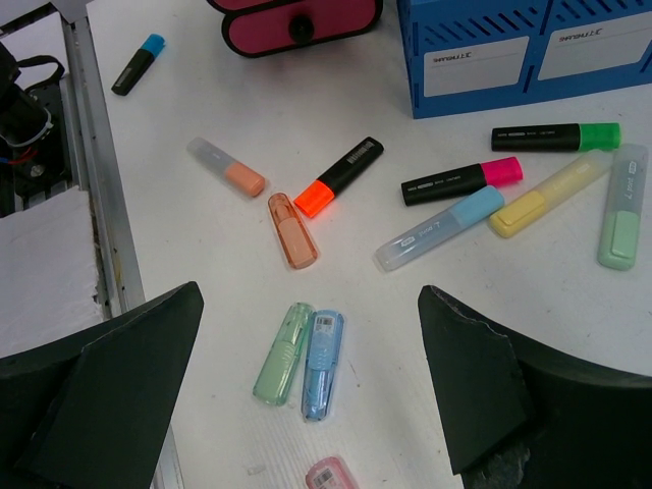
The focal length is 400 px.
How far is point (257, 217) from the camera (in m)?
0.403
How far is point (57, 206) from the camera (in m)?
0.467
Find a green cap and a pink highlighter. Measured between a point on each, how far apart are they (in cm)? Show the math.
Green cap: at (596, 137), depth ≈ 34.9 cm
Pink highlighter: at (329, 474), depth ≈ 27.5 cm
Offset across the image ≈ 34.8 cm
Depth offset = 34.9 - 27.5 = 7.4 cm
Straight-line distance = √(offset across the image² + depth offset²) = √(34.8² + 7.4²) = 35.6 cm
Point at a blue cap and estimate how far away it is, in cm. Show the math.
Pixel: (481, 204)
Edges: (458, 218), (500, 193)
Size in the image = √((500 - 458)² + (218 - 193)²) = 49 px
True size ≈ 4.3 cm
Distance from the camera = focal length × true size / size in the image = 400 × 4.3 / 49 = 35.1 cm
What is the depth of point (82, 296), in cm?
40.0
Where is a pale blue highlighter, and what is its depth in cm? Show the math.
Pixel: (324, 335)
Edges: (311, 421), (329, 309)
Size in the image = √((329 - 311)² + (421 - 309)²) = 113 px
True size ≈ 8.6 cm
Distance from the camera = focal length × true size / size in the image = 400 × 8.6 / 113 = 30.4 cm
